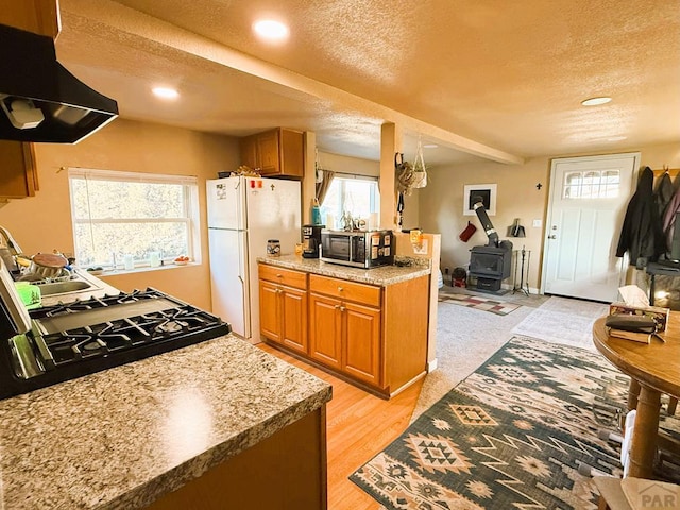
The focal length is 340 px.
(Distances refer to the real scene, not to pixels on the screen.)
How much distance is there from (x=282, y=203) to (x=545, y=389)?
2.84 meters

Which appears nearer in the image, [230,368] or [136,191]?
[230,368]

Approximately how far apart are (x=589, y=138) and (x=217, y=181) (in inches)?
171

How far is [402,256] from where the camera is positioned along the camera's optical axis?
9.56 ft

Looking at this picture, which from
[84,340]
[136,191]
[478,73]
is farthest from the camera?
[136,191]

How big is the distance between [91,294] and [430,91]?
2521 mm

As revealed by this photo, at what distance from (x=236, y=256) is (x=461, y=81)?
8.06 feet

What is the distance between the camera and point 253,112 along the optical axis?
111 inches

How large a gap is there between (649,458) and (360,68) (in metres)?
2.42

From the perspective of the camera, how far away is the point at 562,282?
5.33 meters

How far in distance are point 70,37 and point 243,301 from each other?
7.72 feet

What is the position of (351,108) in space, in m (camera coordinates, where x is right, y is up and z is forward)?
(0.09, 1.11, 2.58)

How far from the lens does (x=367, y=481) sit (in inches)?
68.2

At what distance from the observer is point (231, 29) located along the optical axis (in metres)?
1.63

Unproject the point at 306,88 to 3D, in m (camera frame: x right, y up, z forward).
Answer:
(-0.22, 1.09, 2.21)

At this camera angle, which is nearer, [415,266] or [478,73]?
[478,73]

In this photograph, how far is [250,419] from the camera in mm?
754

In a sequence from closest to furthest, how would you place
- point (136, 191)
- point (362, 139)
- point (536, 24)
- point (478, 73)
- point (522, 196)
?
point (536, 24) < point (478, 73) < point (136, 191) < point (362, 139) < point (522, 196)

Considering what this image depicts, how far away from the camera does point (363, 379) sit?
8.37 feet

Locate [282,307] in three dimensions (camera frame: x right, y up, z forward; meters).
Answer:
(-0.54, -0.49, 3.16)

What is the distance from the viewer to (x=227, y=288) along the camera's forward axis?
3.57 m

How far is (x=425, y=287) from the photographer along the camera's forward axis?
8.91ft

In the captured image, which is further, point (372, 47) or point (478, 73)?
point (478, 73)
